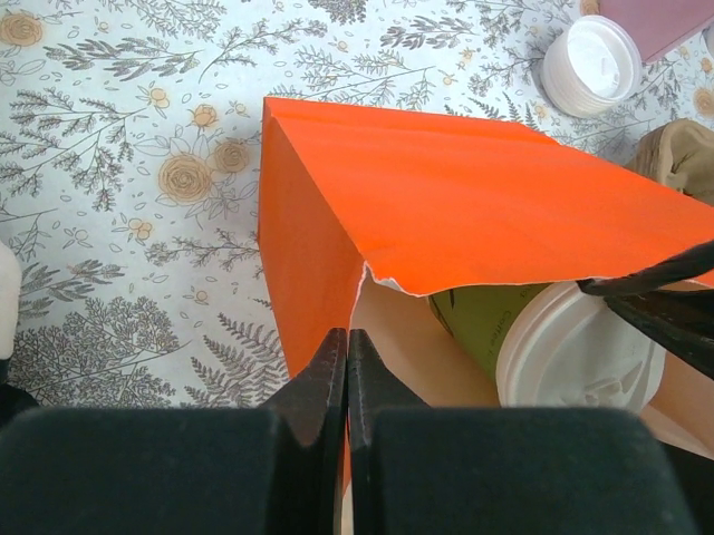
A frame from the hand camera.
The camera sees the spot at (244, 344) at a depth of 0.365 m.
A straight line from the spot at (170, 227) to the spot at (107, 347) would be 0.097 m long.
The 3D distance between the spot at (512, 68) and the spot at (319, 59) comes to 0.208 m.
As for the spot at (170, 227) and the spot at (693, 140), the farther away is the spot at (693, 140).
